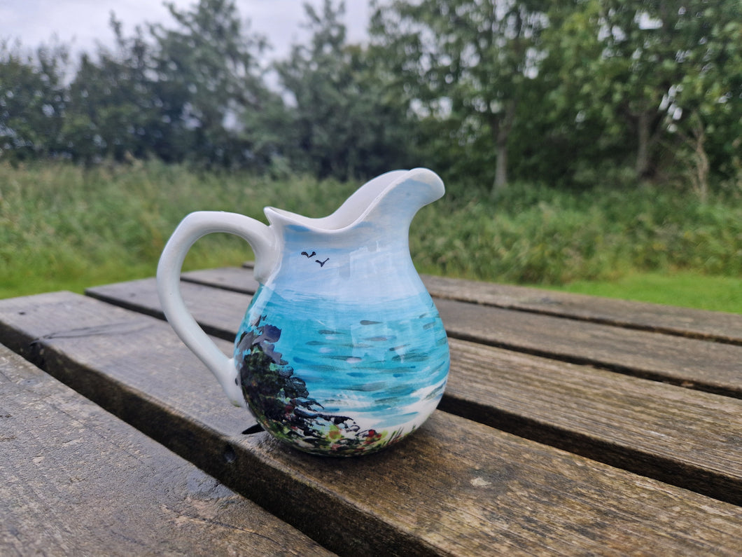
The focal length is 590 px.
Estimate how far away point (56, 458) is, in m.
0.27
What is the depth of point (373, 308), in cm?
25.1
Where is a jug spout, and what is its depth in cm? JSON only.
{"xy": [395, 197], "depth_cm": 26.6}
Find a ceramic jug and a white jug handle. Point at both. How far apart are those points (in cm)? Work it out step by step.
Ceramic jug: at (326, 320), depth ≈ 24.6 cm
White jug handle: at (175, 297), depth ≈ 26.8 cm
Difference in the image plane ≈ 7.1 cm
Depth difference = 26.8 − 24.6 = 2.2 cm
Distance = √(difference in the image plane² + depth difference²) = √(7.1² + 2.2²) = 7.4 cm
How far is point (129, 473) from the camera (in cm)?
25.7
